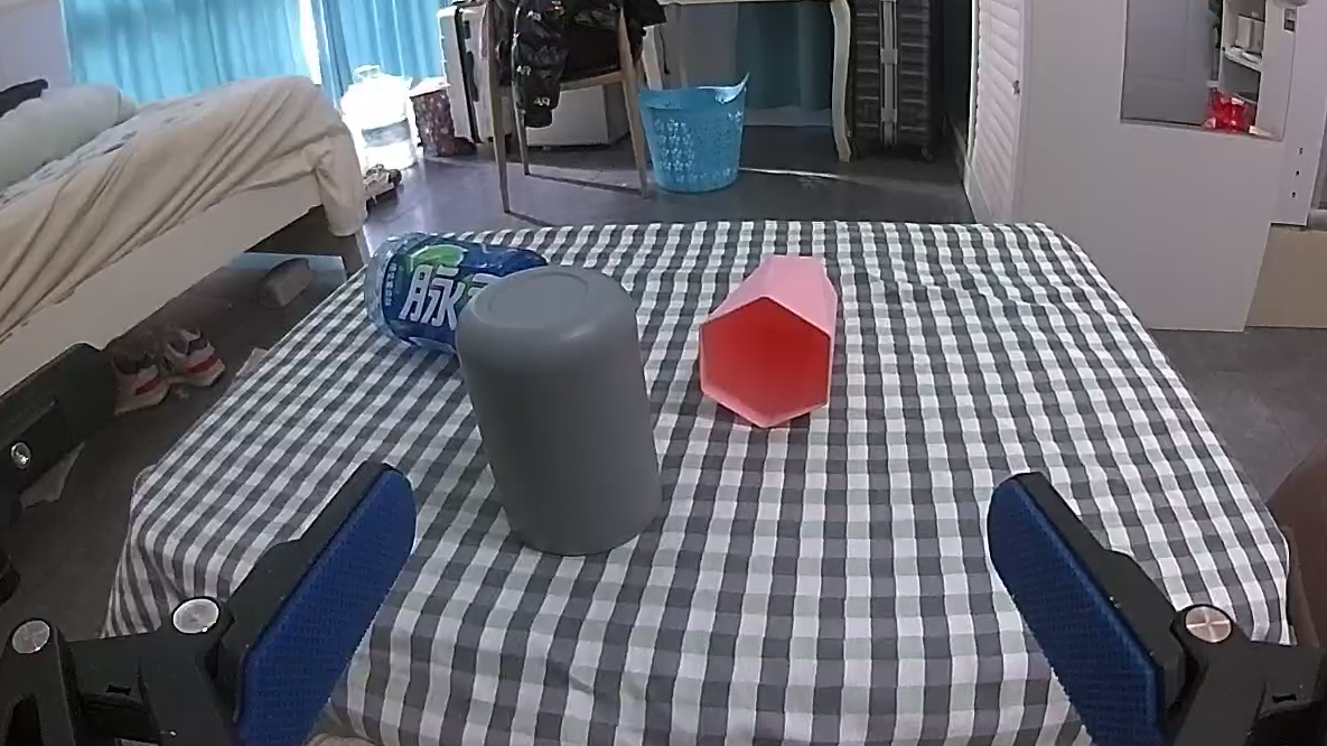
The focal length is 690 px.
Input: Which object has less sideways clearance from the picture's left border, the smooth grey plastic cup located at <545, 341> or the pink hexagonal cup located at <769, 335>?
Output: The smooth grey plastic cup
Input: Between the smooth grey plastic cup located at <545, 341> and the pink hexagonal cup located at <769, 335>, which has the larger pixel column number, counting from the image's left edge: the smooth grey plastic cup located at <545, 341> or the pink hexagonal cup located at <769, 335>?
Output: The pink hexagonal cup
